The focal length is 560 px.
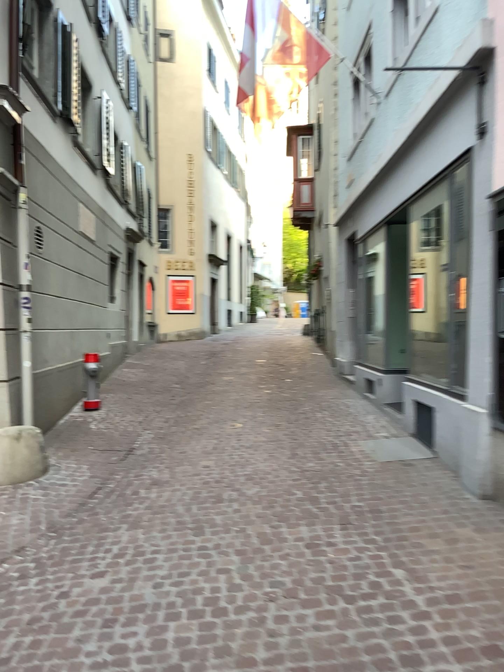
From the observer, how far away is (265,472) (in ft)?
15.4

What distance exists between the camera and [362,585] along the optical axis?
9.15 ft

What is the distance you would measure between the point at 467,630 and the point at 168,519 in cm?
214

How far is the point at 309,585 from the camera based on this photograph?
2.84 m

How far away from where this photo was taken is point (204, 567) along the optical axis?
3.16 m

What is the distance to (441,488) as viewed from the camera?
4.02m

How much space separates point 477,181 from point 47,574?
12.5 feet

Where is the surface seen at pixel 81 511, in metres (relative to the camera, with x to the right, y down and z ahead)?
(-1.26, 1.36, 4.18)

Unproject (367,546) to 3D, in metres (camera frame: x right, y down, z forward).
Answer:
(0.66, 1.24, 3.21)

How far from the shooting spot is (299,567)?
9.96ft

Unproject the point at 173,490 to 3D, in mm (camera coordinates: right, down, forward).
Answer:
(-617, 1289, 4480)

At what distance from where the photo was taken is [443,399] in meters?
4.51

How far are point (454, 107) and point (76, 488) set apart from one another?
4371 mm

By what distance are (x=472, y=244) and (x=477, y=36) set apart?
1.46m

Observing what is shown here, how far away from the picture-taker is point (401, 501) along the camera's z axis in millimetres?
3846

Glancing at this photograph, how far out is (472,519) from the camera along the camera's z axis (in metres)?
3.49

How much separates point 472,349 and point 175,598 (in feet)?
8.50
